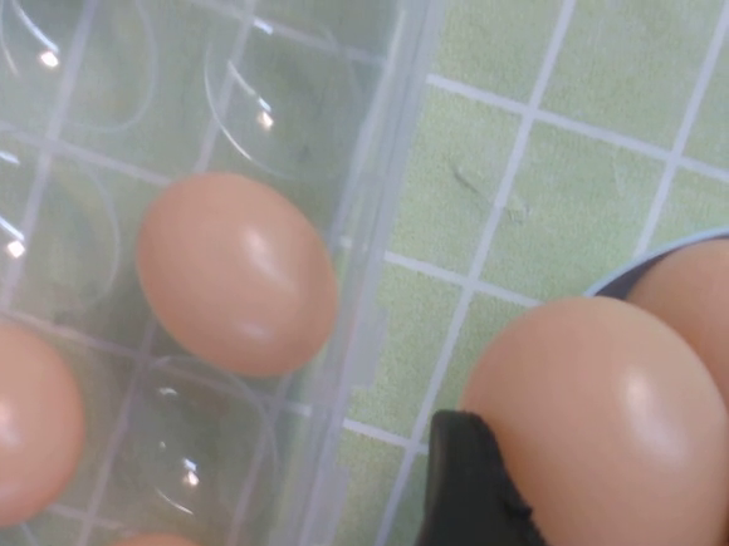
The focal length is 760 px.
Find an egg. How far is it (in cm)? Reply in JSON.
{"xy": [235, 270], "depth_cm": 16.4}
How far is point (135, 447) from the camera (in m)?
0.213
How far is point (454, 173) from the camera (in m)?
0.203
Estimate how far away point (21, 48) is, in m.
0.203
